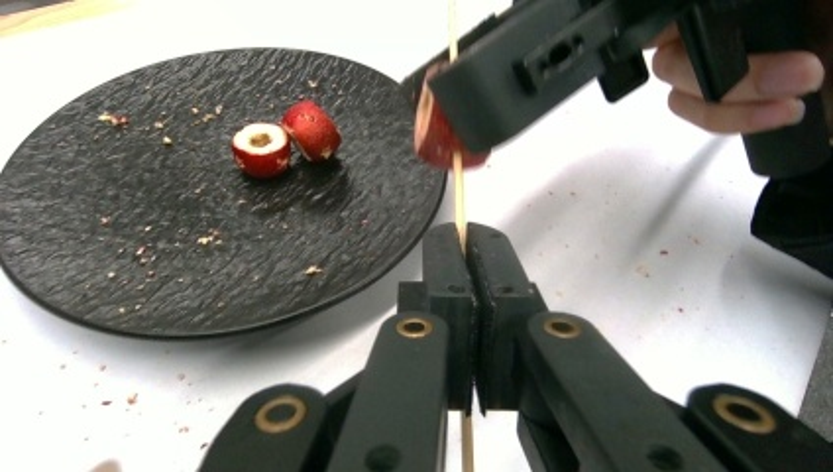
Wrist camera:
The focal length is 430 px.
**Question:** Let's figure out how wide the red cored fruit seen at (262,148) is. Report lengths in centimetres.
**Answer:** 2.8 centimetres

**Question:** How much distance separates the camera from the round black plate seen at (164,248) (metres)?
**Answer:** 0.186 metres

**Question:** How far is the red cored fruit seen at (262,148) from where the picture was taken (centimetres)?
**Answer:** 21.1 centimetres

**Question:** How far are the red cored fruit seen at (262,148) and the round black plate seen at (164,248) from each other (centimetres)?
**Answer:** 6.5 centimetres

